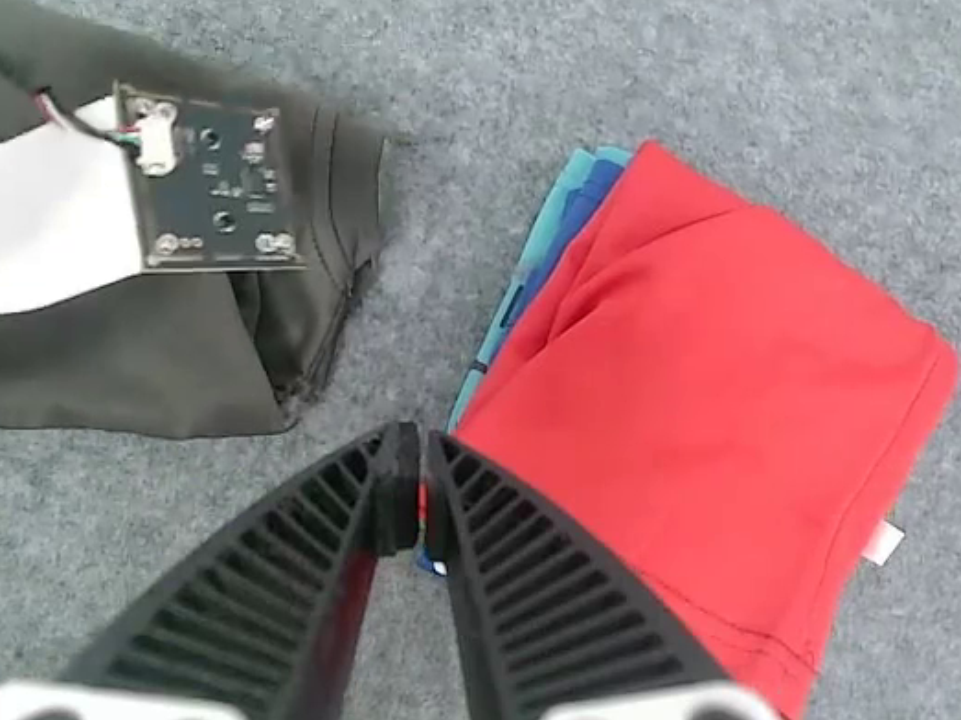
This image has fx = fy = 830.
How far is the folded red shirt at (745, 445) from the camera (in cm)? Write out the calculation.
Real size ≈ 15.5 cm
Edges: (502, 306), (880, 522)
Size in pixels = √((880 − 502)² + (522 − 306)²) = 435 px
Distance = focal length × real size ÷ size in pixels = 830 × 15.5 ÷ 435 = 29.6 cm
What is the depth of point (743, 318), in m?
0.292
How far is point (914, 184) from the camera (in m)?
0.414
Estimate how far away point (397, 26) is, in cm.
33.6
